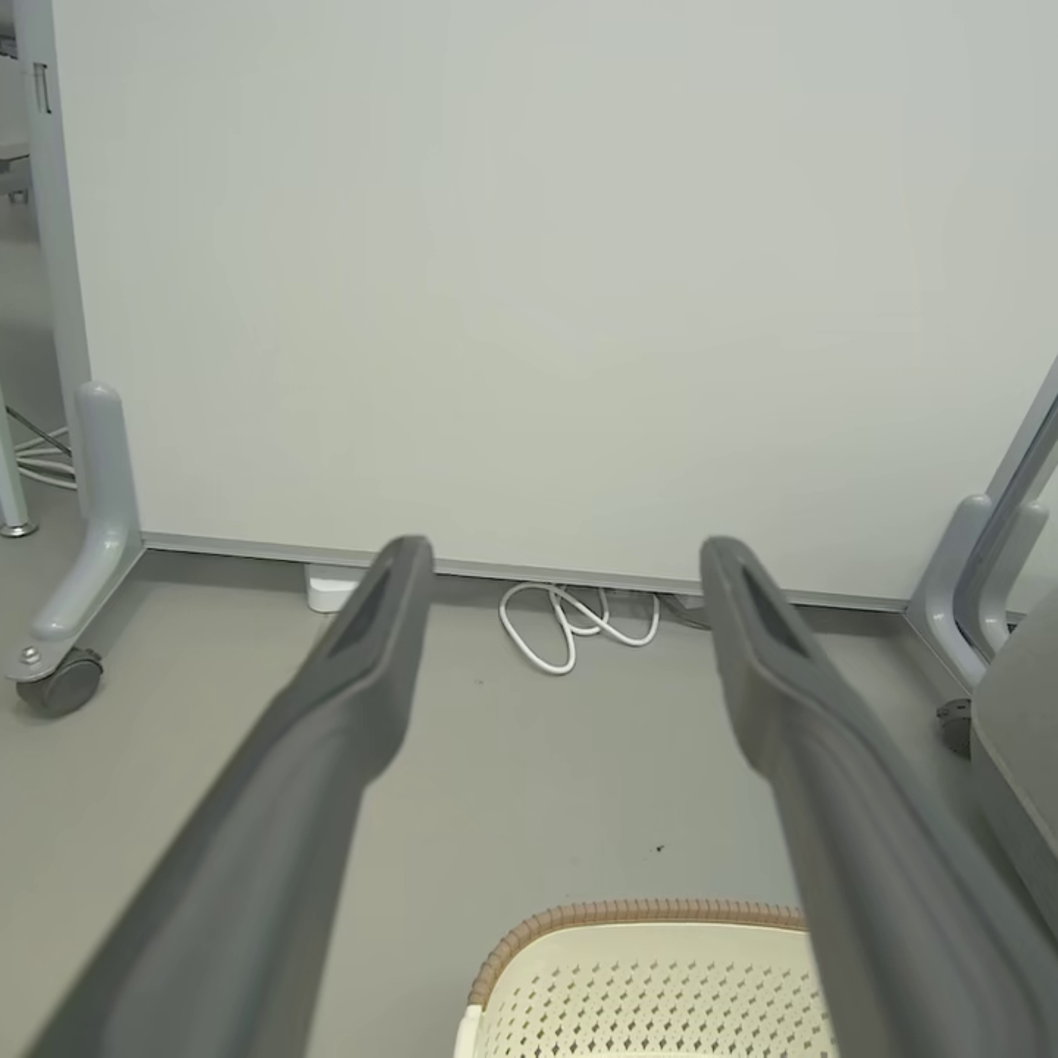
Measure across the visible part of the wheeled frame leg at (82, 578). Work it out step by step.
True size ≈ 28.1 cm
Edges: (48, 714), (124, 416)
Size in pixels = sqrt((124 - 48)^2 + (714 - 416)^2) = 308 px
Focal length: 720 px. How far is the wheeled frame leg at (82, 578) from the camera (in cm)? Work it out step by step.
Depth = focal length * true size / size in pixels = 720 * 28.1 / 308 = 65.7 cm
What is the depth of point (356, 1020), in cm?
47.4
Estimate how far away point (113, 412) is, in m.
0.68
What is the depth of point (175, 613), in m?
0.76
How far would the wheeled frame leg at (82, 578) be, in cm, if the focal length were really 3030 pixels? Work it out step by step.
Depth = focal length * true size / size in pixels = 3030 * 28.1 / 308 = 276.4 cm
